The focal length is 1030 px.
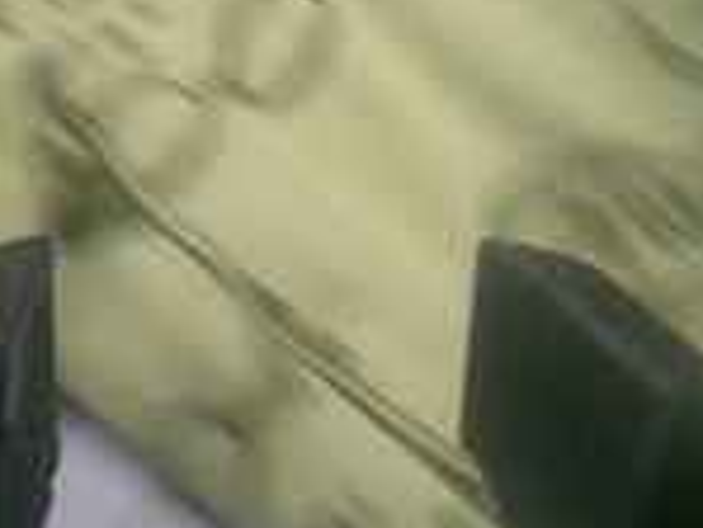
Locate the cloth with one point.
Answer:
[483,73]

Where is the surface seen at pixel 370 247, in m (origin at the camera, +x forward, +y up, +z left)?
(0.189, 0.003, -0.003)

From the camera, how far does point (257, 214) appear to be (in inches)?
7.26

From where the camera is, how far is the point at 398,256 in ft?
0.621

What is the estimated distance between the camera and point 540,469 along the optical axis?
94 mm

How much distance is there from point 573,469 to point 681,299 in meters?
0.128

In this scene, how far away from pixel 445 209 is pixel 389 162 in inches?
0.55

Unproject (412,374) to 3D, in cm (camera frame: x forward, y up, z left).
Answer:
(17.5, -1.9, -0.9)

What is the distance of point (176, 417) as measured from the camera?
0.528 feet

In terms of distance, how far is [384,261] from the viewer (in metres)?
0.188

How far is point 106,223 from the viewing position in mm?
176

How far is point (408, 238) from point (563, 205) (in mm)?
34

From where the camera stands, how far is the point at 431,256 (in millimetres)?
192

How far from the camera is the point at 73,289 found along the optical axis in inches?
6.63
